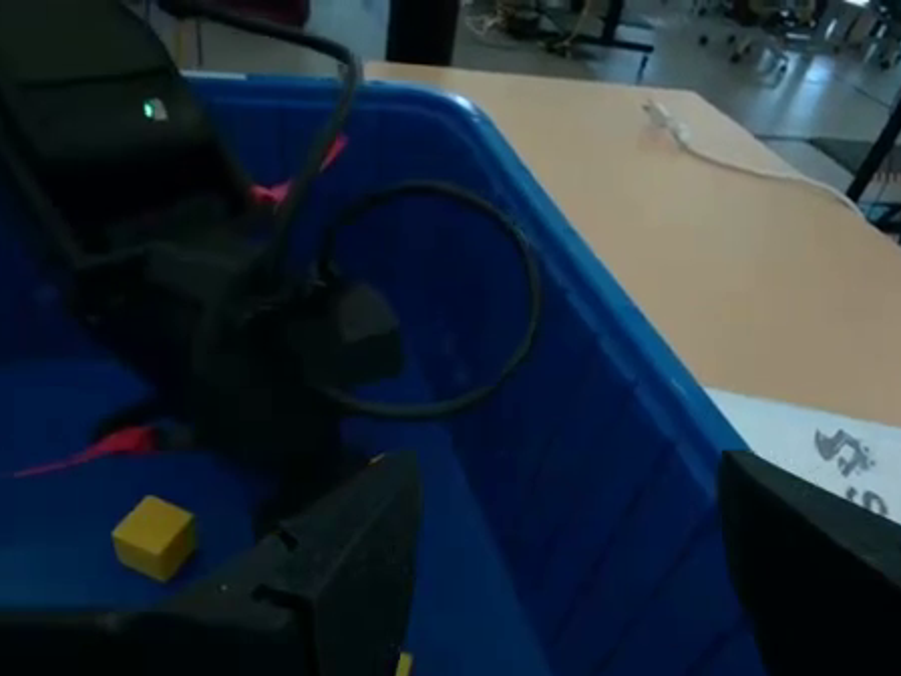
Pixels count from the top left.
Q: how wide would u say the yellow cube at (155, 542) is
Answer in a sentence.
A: The yellow cube at (155, 542) is approximately 4.0 cm in width.
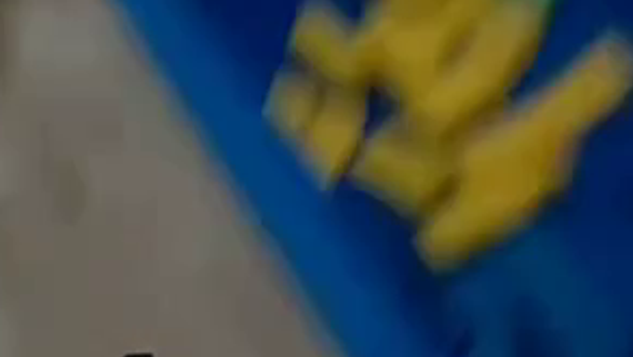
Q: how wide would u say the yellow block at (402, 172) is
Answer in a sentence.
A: The yellow block at (402, 172) is approximately 3.8 cm in width.
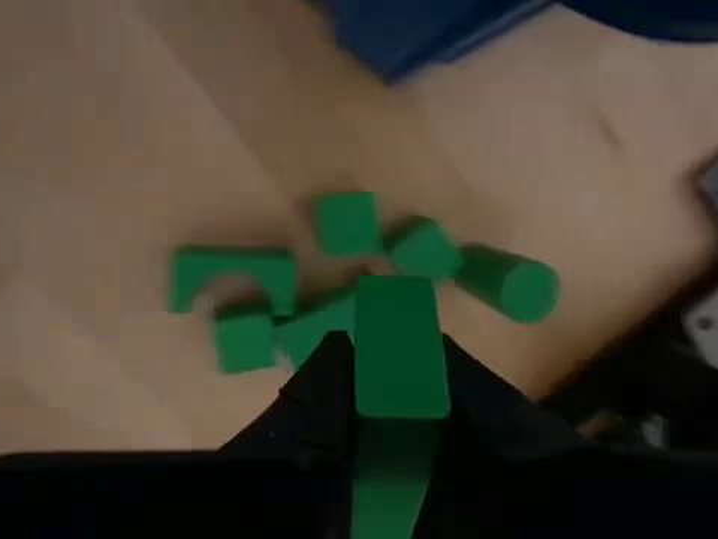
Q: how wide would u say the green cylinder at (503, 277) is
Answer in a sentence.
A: The green cylinder at (503, 277) is approximately 2.8 cm in width.
